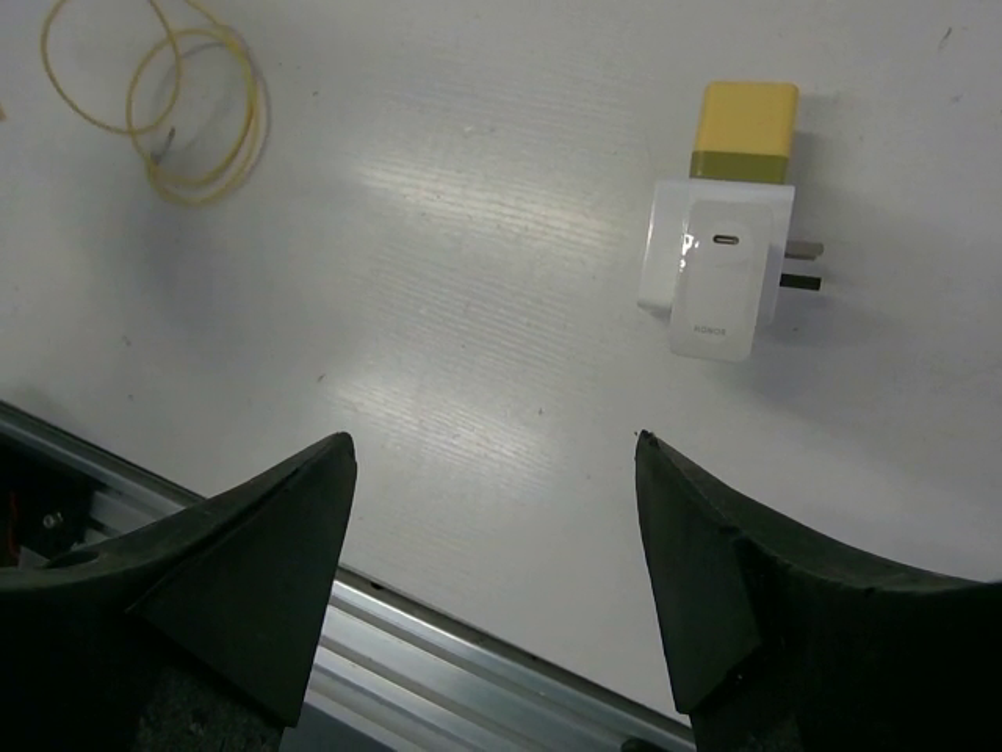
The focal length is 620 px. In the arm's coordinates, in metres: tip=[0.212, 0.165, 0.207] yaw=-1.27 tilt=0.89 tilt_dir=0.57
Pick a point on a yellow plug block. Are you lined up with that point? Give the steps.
Yellow plug block: at (746, 121)
Going straight down, the gripper lands at: (622, 397)
Gap right in the image ≈ 0.062 m
Gap up in the image ≈ 0.125 m
Image right, in the arm's axes = (cos(yaw), sin(yaw)) = (cos(-1.27), sin(-1.27)) = (0.296, -0.955)
Image up, in the arm's axes = (-sin(yaw), cos(yaw)) = (0.955, 0.296)
Move = gap right * image right + gap up * image up = 0.062 * (0.296, -0.955) + 0.125 * (0.955, 0.296) = (0.138, -0.022) m
New position = tip + move = (0.212, 0.165) + (0.138, -0.022) = (0.350, 0.143) m
Distance to move = sqrt(0.138^2 + (-0.022)^2) = 0.140 m
Lined up (within 0.02 m)? 0.140 >= 0.02, so no
